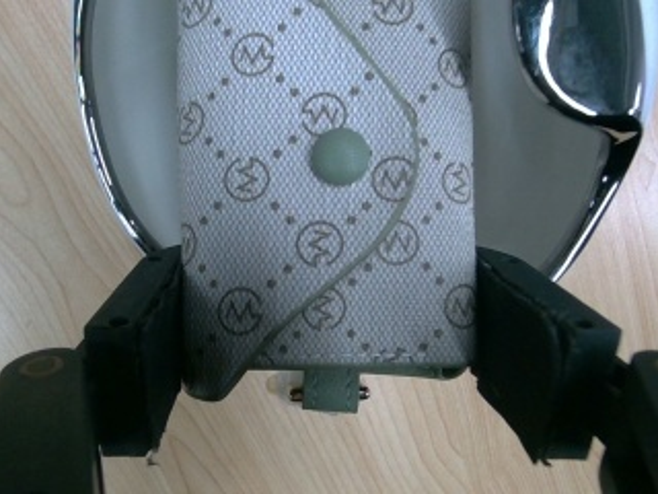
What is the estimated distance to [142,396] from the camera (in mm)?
64

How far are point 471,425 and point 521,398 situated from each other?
8.06 inches

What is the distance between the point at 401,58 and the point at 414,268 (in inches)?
1.47

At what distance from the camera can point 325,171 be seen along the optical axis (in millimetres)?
77

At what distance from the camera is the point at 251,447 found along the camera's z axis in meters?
0.217

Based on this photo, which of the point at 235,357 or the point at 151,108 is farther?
the point at 151,108

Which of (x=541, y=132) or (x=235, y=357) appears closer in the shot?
(x=235, y=357)

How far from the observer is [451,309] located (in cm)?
8.0

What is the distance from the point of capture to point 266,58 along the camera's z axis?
0.078 m

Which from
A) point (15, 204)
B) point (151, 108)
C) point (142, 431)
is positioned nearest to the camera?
point (142, 431)

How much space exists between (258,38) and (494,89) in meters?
0.054

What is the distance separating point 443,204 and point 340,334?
29mm

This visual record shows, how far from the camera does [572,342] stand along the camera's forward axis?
2.60 inches

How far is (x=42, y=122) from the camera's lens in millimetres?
156

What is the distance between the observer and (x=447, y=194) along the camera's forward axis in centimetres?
8.1

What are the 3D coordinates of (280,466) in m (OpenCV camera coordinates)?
(-0.025, 0.111, 0.225)

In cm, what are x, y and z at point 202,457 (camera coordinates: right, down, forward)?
(-6.1, 10.2, 21.0)

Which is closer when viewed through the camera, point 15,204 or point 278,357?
point 278,357

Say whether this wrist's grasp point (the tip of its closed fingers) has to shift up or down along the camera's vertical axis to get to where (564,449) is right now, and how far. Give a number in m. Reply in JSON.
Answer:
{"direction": "down", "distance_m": 0.025}

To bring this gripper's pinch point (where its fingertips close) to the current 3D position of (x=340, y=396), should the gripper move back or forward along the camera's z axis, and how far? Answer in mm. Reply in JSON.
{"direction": "back", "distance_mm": 30}

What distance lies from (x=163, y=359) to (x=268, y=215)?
0.030 m

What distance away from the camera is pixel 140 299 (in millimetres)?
69

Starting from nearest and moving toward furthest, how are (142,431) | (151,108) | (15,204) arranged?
(142,431), (151,108), (15,204)

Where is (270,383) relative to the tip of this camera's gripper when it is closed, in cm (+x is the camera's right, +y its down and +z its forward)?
(-2.6, 5.9, 10.0)

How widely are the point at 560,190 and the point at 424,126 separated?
5.0 centimetres

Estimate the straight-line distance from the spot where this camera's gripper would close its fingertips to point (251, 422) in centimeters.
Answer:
13.3

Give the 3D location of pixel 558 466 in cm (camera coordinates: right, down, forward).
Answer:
(14.2, 13.6, 29.1)
